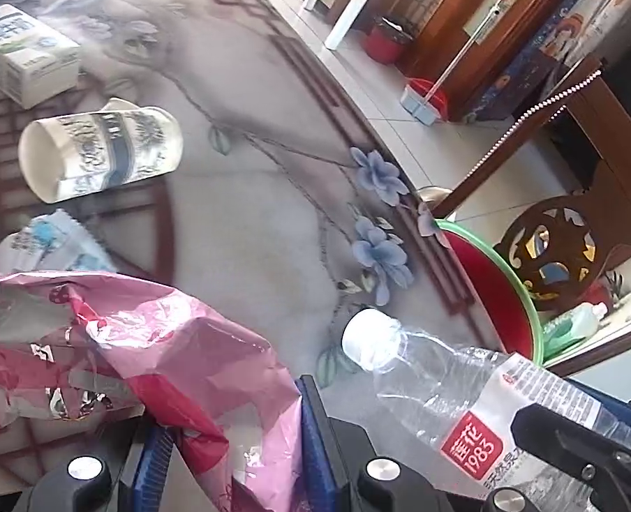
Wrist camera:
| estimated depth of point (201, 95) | 13.2 inches |
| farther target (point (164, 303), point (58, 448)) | point (58, 448) |
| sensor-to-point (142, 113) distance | 9.5 inches |
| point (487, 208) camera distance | 79.5 inches |
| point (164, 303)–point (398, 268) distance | 10.1 inches |
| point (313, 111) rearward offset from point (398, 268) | 2.3 inches |
